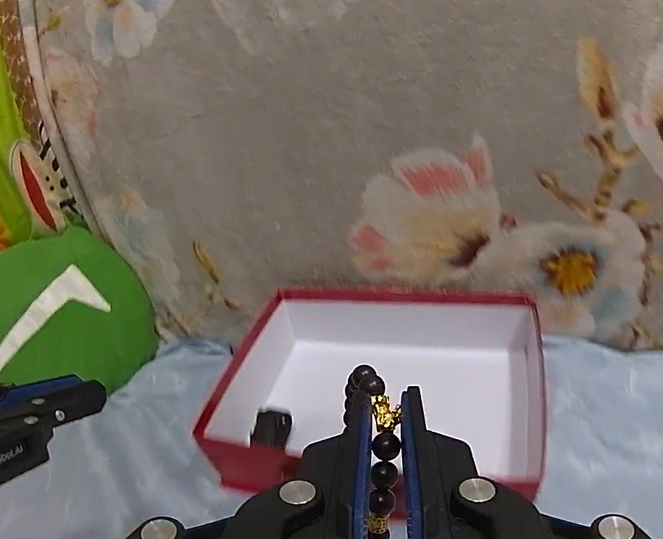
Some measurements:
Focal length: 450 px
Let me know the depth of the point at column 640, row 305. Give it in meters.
roughly 0.454 m
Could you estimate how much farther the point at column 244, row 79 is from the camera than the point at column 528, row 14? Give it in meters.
roughly 0.129 m
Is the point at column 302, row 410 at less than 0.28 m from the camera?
no
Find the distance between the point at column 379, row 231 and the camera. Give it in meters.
roughly 0.514 m
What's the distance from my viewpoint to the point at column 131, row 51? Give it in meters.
roughly 0.487 m
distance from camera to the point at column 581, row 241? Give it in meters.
roughly 0.433 m
